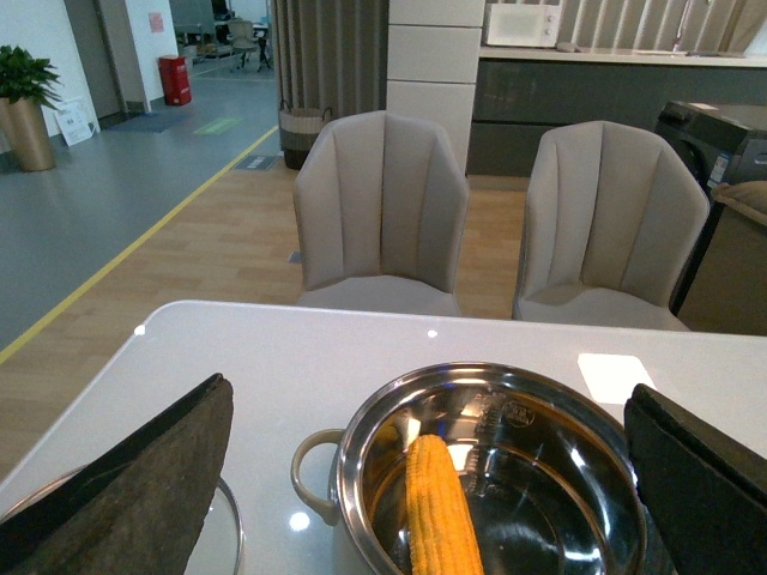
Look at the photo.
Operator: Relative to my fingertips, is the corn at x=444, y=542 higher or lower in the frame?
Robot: lower
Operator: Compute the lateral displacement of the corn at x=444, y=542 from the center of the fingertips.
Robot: 31 millimetres right
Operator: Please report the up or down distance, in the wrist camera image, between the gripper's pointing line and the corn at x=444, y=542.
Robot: 224 millimetres down
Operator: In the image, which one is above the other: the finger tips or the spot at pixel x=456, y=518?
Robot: the finger tips
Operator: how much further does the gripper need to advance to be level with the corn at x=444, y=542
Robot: ~110 millimetres
